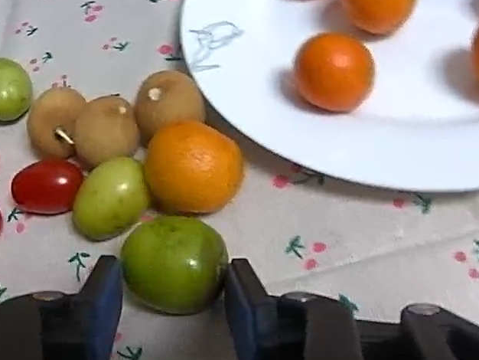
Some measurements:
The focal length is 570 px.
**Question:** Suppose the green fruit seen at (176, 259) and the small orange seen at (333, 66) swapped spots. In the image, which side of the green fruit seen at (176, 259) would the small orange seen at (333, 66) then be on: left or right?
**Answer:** left

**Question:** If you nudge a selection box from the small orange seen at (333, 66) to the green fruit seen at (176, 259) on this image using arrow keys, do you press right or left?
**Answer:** left

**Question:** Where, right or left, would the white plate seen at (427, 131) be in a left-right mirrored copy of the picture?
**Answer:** left

